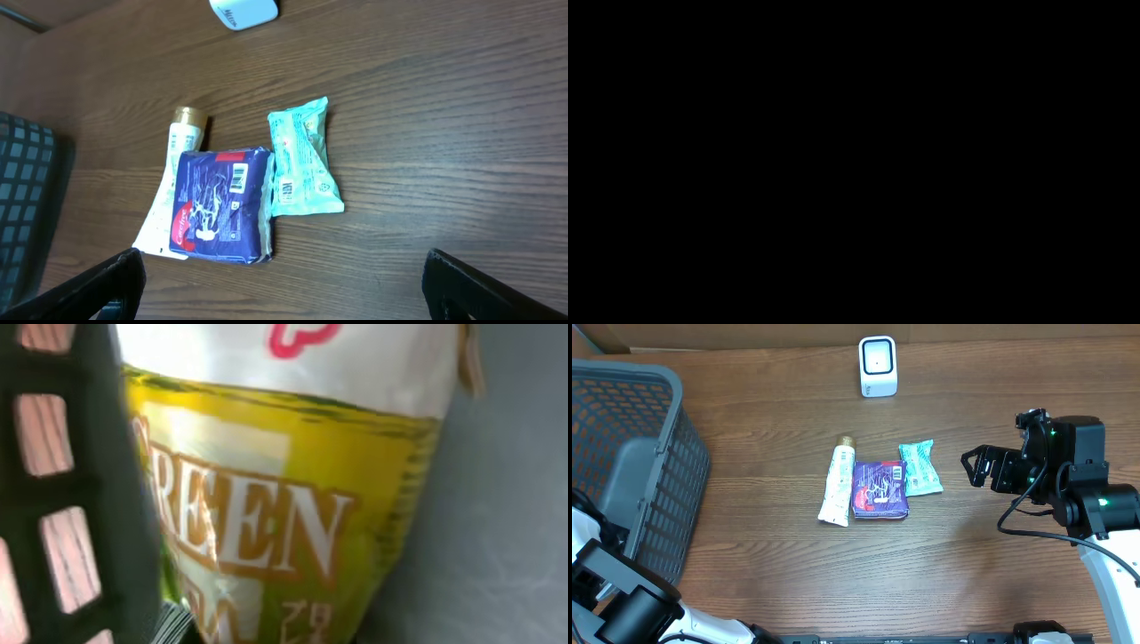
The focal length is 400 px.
Q: I need to know which is nearer the camera, the grey floor at (554, 506) or the spot at (200, 616).
A: The nearer one is the spot at (200, 616).
Q: Distance of the spot at (562, 443) from the lens?
A: The spot at (562, 443) sits about 0.105 m away.
Q: What's the straight distance from the spot at (471, 583) over to the spot at (477, 542)?
A: I get 0.012 m.
Q: The spot at (548, 601) is less than 0.3 m from camera, true? Reply YES or NO.
A: YES
Q: Estimate depth: the spot at (504, 514).
A: I'd estimate 0.112 m.
Q: Straight-line distance, the spot at (460, 557) to the spot at (562, 443)?
A: About 0.039 m, straight-line.
Q: Would the spot at (477, 542) be more than 0.05 m from the camera in this shot? Reply YES or NO.
A: YES
Q: What's the depth of the spot at (471, 583) in this frame?
A: Somewhere near 0.118 m.
